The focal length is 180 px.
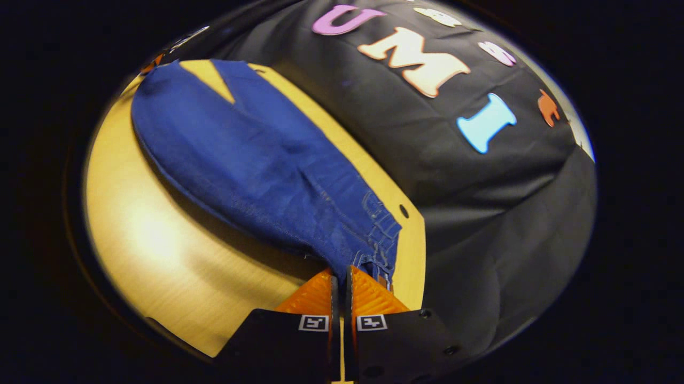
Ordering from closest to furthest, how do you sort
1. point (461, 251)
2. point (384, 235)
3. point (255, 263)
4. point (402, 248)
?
point (255, 263) < point (384, 235) < point (402, 248) < point (461, 251)

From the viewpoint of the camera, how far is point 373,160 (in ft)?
2.105

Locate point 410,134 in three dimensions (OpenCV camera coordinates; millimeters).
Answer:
(247, -254, 545)

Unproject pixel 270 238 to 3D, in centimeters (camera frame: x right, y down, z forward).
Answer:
(-6.3, 4.2, 13.4)

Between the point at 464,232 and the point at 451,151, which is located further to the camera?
the point at 464,232

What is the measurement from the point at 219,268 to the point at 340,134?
56.2cm

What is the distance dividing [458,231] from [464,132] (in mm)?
519

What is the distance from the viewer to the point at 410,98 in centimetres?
47.5

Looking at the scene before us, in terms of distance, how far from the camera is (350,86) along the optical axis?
519 millimetres

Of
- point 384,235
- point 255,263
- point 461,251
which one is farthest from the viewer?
point 461,251

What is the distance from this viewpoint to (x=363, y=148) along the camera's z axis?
0.641m

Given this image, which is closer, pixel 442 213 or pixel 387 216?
pixel 387 216

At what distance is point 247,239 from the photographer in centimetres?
14.1

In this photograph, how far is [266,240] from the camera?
13.5cm

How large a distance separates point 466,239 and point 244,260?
2.865ft

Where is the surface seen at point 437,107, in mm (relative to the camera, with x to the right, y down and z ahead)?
(340, -362, 458)

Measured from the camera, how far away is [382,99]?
20.11 inches

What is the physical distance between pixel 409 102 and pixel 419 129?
0.119m

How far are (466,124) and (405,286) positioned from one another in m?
0.628

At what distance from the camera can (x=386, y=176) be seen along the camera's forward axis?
2.051 feet

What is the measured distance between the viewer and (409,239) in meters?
0.434

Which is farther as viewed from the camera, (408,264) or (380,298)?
(408,264)

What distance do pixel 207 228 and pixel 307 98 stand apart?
675mm
